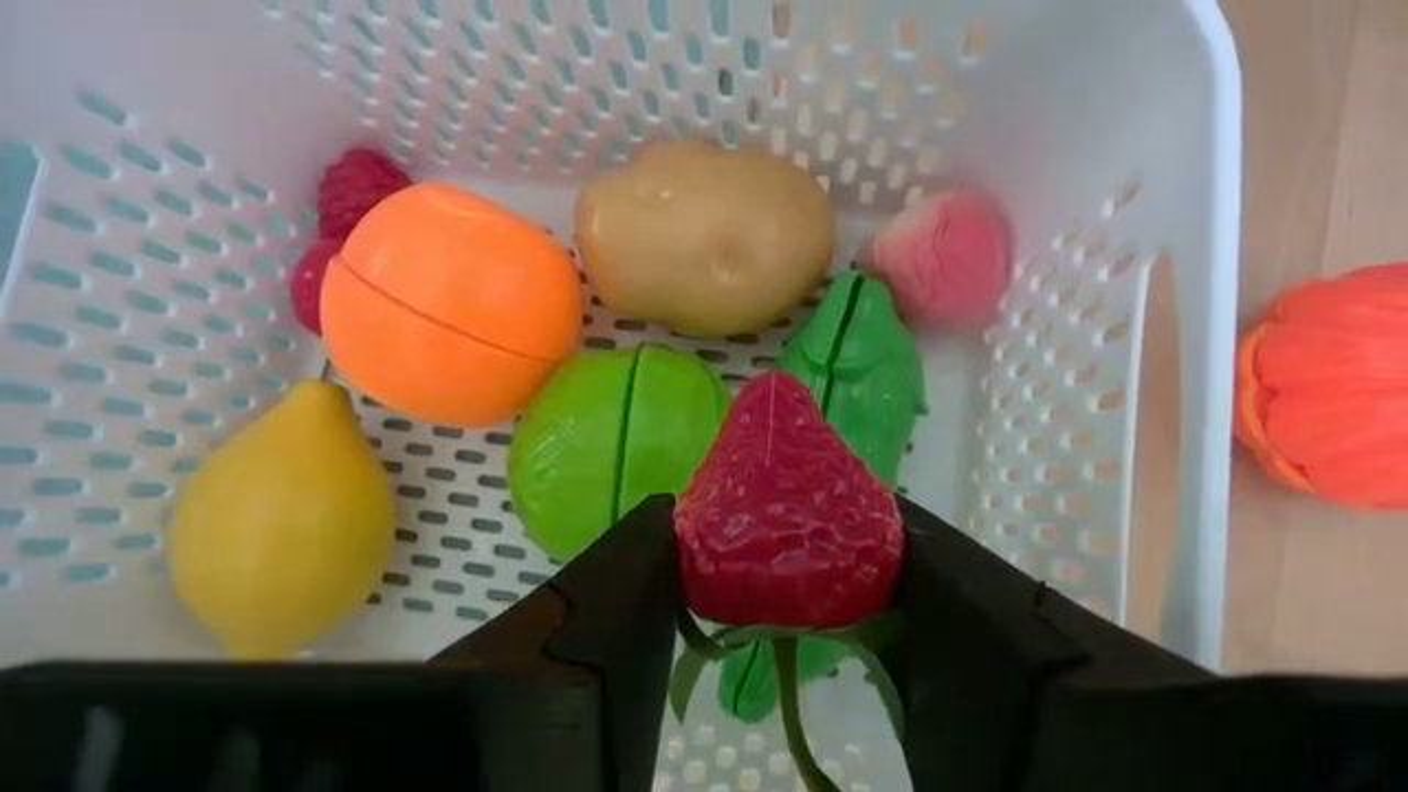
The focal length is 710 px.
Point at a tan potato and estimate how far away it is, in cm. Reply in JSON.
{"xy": [705, 234], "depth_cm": 14.7}
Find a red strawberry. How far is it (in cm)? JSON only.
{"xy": [786, 524], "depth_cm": 8.1}
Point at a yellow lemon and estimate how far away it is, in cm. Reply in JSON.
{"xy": [280, 529], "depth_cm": 13.8}
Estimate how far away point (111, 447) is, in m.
0.138
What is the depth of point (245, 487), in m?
0.141
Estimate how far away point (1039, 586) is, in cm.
7.4
